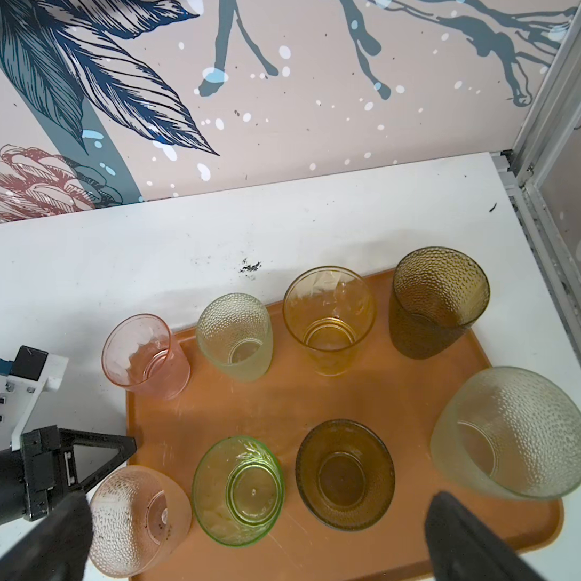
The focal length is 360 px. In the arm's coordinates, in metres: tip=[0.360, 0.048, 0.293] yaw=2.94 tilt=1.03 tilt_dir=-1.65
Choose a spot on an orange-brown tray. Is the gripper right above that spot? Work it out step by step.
Orange-brown tray: pixel (312, 564)
Going straight down, the gripper lands at: (317, 529)
Offset right in the picture ≈ -0.006 m
Offset up in the picture ≈ -0.025 m
Picture right, in the arm's axes = (cos(yaw), sin(yaw)) = (cos(2.94), sin(2.94)) = (-0.980, 0.200)
Picture up, in the arm's axes = (-sin(yaw), cos(yaw)) = (-0.200, -0.980)
Move = offset right × picture right + offset up × picture up = -0.006 × (-0.980, 0.200) + (-0.025) × (-0.200, -0.980) = (0.011, 0.023) m
Goal = tip + move = (0.360, 0.048) + (0.011, 0.023) = (0.371, 0.071) m
Length of the move = √(0.011² + 0.023²) = 0.025 m
Lined up (within 0.02 m)? 0.025 ≥ 0.02, so no
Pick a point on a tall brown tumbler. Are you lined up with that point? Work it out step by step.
Tall brown tumbler: pixel (440, 284)
Going straight down, the gripper lands at: (317, 529)
Offset right in the picture ≈ 0.133 m
Offset up in the picture ≈ 0.176 m
Picture right, in the arm's axes = (cos(yaw), sin(yaw)) = (cos(2.94), sin(2.94)) = (-0.980, 0.200)
Picture up, in the arm's axes = (-sin(yaw), cos(yaw)) = (-0.200, -0.980)
Move = offset right × picture right + offset up × picture up = 0.133 × (-0.980, 0.200) + 0.176 × (-0.200, -0.980) = (-0.166, -0.146) m
Goal = tip + move = (0.360, 0.048) + (-0.166, -0.146) = (0.194, -0.098) m
Length of the move = √((-0.166)² + (-0.146)²) = 0.221 m
Lined up (within 0.02 m)? 0.221 ≥ 0.02, so no
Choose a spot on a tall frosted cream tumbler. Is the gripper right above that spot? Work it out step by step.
Tall frosted cream tumbler: pixel (235, 326)
Going straight down, the gripper lands at: (317, 529)
Offset right in the picture ≈ -0.065 m
Offset up in the picture ≈ 0.170 m
Picture right, in the arm's axes = (cos(yaw), sin(yaw)) = (cos(2.94), sin(2.94)) = (-0.980, 0.200)
Picture up, in the arm's axes = (-sin(yaw), cos(yaw)) = (-0.200, -0.980)
Move = offset right × picture right + offset up × picture up = -0.065 × (-0.980, 0.200) + 0.170 × (-0.200, -0.980) = (0.030, -0.180) m
Goal = tip + move = (0.360, 0.048) + (0.030, -0.180) = (0.390, -0.132) m
Length of the move = √(0.030² + (-0.180)²) = 0.182 m
Lined up (within 0.02 m)? 0.182 ≥ 0.02, so no
